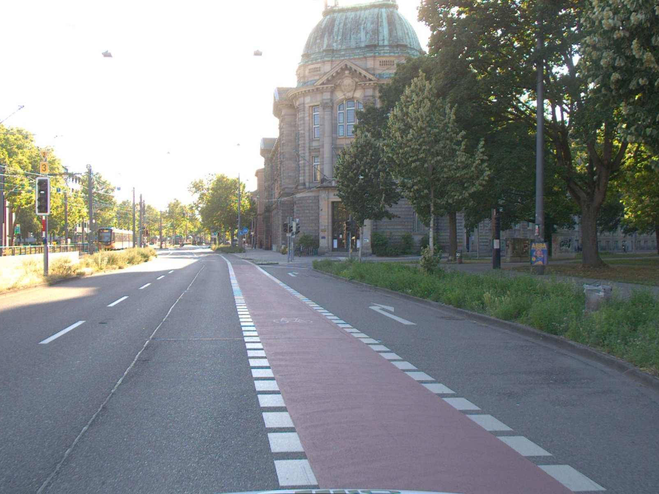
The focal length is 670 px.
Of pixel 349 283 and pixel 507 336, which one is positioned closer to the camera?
pixel 507 336

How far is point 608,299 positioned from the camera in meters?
13.7

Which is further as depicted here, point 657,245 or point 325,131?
point 325,131

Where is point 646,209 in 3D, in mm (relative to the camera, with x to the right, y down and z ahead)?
(17757, -2001, 37792)

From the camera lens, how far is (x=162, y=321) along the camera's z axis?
12565 millimetres

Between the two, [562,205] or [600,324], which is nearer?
[600,324]

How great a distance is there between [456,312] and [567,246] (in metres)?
32.7

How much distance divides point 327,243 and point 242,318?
56.5 meters

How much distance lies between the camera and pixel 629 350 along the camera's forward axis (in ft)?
29.4

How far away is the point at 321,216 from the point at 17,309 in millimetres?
55965

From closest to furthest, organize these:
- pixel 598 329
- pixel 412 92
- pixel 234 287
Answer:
pixel 598 329 < pixel 234 287 < pixel 412 92

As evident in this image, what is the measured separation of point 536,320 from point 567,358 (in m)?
2.79

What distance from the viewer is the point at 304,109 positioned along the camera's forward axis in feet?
239

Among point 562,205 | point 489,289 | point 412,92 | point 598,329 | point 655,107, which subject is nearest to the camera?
point 598,329

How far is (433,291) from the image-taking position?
1845 cm

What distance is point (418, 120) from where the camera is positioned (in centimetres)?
2310

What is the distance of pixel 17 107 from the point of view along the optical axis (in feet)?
90.3

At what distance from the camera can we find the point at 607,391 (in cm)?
724

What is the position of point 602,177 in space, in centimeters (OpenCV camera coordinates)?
(1175, -286, 2894)

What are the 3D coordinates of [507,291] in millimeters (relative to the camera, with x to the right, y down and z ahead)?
(4522, 1068, 17057)

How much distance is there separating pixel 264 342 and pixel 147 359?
2.01 m

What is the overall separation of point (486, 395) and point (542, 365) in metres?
2.17

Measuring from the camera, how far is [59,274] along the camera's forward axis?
2434cm
